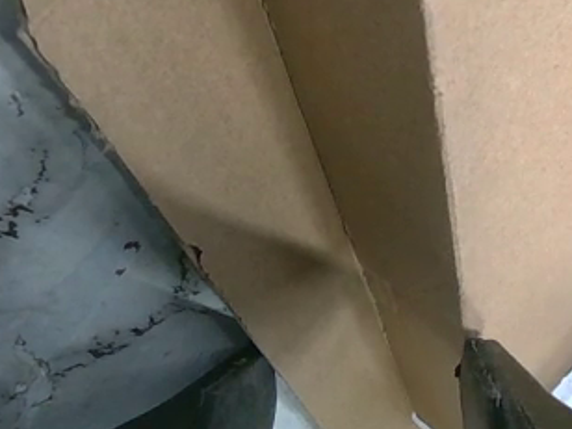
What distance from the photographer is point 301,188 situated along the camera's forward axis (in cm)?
12.1

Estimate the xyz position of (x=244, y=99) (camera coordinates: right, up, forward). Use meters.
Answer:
(-0.005, 0.015, 0.101)

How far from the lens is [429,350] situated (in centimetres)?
16.0

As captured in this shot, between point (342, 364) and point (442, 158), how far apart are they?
8.5 cm

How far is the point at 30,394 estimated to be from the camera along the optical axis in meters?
0.11

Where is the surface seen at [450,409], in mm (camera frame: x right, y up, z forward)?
(43, -51, 184)

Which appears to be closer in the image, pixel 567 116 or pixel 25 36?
pixel 25 36

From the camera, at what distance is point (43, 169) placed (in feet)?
0.31

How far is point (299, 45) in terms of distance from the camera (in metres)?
0.10

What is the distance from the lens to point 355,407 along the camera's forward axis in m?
0.19

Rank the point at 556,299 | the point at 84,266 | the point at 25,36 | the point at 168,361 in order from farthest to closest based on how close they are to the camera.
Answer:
1. the point at 556,299
2. the point at 168,361
3. the point at 84,266
4. the point at 25,36

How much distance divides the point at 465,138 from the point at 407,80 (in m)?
0.01

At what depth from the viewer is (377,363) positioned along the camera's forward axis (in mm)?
181

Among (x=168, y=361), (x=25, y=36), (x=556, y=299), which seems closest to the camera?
(x=25, y=36)

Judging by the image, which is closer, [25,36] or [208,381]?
[25,36]

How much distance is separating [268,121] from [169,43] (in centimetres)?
2.3

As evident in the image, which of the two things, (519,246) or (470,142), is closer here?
(470,142)

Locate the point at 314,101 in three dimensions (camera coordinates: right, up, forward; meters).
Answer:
(0.004, 0.016, 0.106)

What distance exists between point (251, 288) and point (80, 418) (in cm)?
3.5

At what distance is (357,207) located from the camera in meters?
0.12

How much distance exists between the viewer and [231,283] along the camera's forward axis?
123 millimetres

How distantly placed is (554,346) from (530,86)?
0.392 feet

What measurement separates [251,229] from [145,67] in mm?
37
